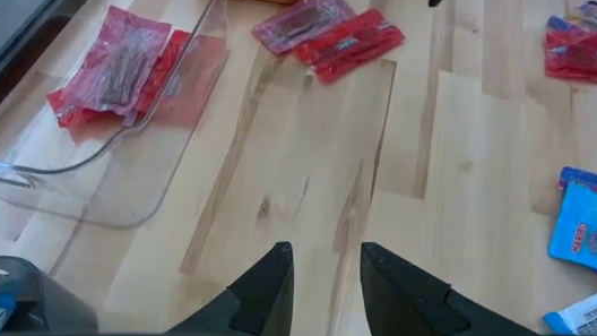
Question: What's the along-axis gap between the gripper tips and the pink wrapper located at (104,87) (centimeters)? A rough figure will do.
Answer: Roughly 24 cm.

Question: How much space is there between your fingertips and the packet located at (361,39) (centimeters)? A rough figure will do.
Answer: It measures 34 cm.

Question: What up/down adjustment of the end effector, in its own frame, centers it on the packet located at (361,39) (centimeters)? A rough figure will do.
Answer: Move the gripper 8 cm up.

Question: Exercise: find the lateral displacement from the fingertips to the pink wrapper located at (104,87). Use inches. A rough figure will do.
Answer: My estimate is 7 in left.

